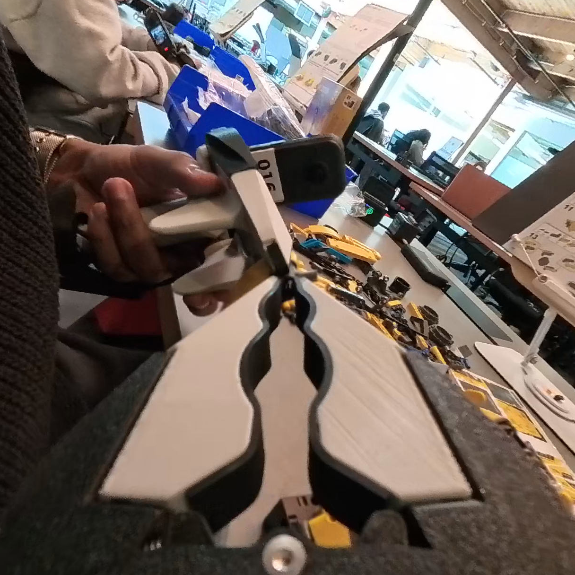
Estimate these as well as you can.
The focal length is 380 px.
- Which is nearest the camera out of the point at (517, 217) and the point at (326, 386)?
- the point at (326, 386)
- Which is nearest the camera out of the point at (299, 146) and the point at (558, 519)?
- the point at (558, 519)
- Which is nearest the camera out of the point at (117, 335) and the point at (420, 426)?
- the point at (420, 426)
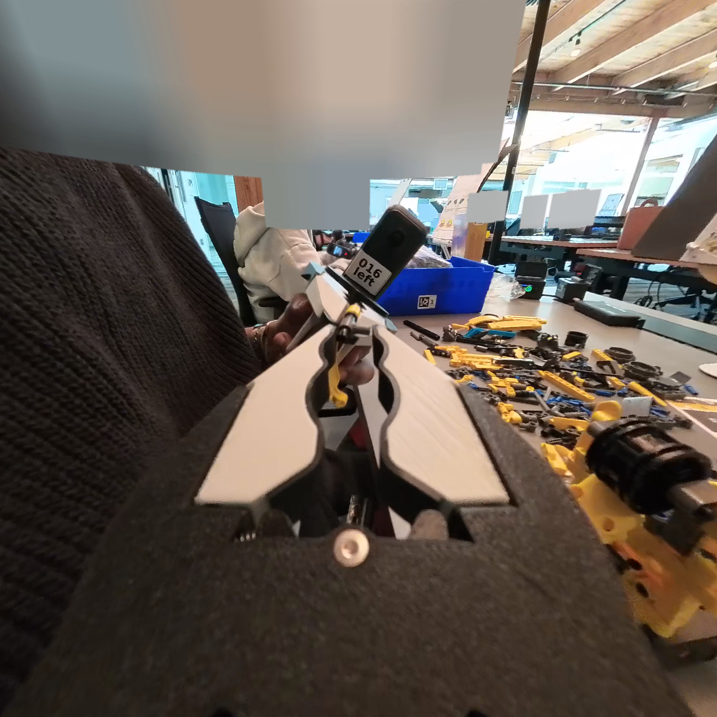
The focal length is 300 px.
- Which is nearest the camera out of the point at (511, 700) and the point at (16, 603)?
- the point at (511, 700)
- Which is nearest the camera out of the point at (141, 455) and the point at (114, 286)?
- the point at (141, 455)
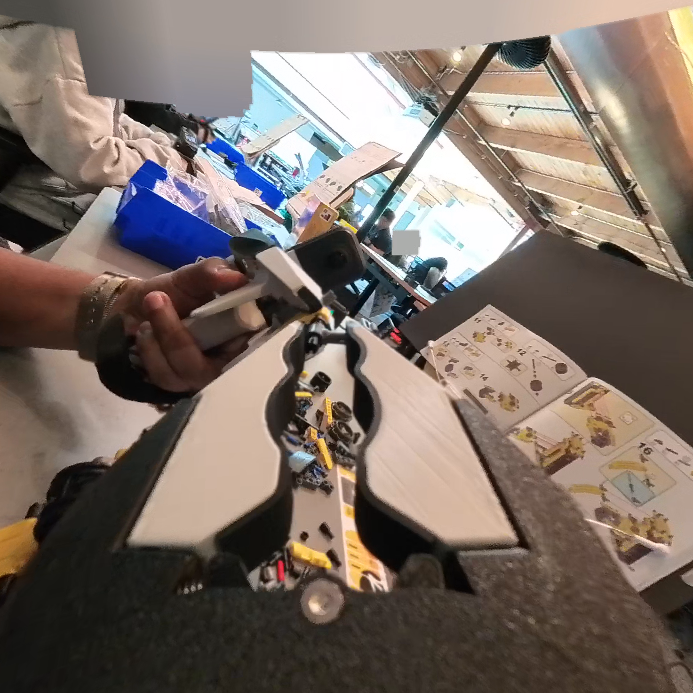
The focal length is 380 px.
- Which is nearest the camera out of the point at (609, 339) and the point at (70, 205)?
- the point at (609, 339)
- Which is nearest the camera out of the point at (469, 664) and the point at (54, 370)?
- the point at (469, 664)
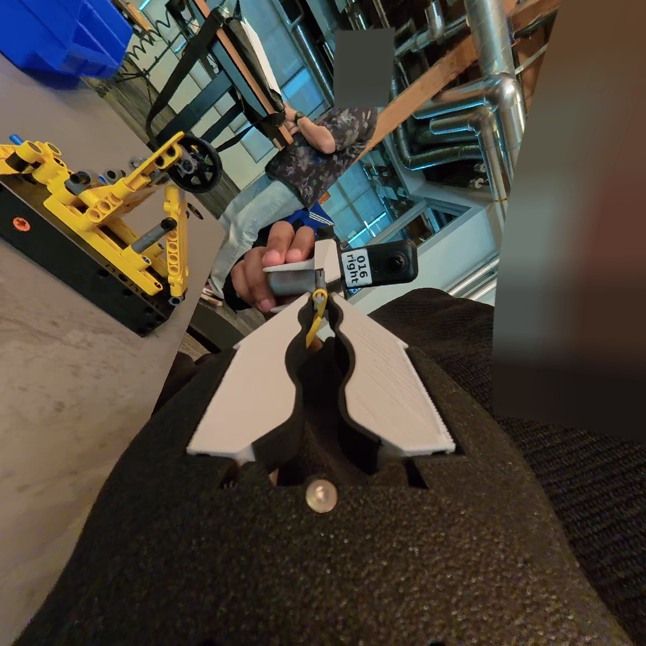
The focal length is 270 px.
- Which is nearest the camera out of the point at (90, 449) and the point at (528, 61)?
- the point at (90, 449)
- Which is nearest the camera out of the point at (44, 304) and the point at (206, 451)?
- the point at (206, 451)
